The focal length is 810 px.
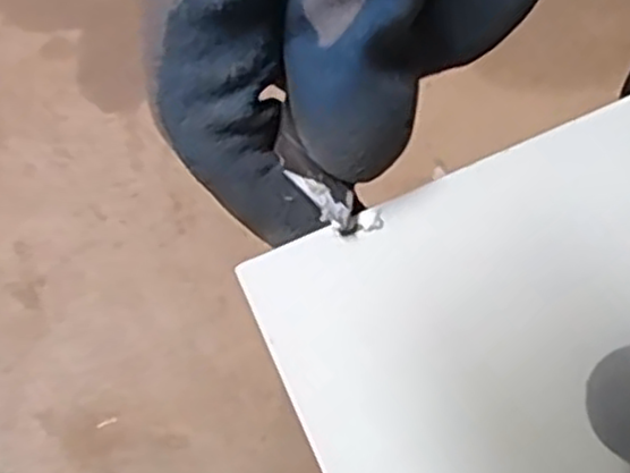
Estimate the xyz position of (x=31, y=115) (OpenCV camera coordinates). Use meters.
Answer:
(-0.372, -0.159, 1.082)

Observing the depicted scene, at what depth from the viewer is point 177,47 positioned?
15.4 centimetres

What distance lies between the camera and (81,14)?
3.712 feet

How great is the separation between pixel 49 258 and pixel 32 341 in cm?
10.8

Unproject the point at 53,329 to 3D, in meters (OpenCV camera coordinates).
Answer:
(-0.316, 0.113, 0.993)

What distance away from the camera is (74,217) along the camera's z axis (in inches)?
40.90

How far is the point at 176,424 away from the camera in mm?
932

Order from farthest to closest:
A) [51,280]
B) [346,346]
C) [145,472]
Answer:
[51,280]
[145,472]
[346,346]

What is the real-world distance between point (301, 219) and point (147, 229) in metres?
0.881

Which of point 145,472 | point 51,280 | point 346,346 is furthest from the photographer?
point 51,280

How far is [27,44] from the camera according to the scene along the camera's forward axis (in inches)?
44.45

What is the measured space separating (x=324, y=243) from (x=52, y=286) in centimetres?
90.6

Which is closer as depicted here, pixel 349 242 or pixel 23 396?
pixel 349 242

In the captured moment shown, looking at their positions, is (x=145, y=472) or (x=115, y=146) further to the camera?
(x=115, y=146)

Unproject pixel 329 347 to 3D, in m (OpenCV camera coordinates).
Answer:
(0.003, 0.022, 0.161)

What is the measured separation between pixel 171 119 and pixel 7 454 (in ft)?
2.913

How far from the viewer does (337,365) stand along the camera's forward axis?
0.160 m

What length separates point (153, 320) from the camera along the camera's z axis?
3.182 ft

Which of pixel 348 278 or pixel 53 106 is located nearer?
pixel 348 278

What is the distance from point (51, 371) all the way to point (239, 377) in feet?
0.749

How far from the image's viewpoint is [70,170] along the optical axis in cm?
105.3

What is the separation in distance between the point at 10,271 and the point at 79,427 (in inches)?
8.69

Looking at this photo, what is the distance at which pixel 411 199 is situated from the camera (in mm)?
170
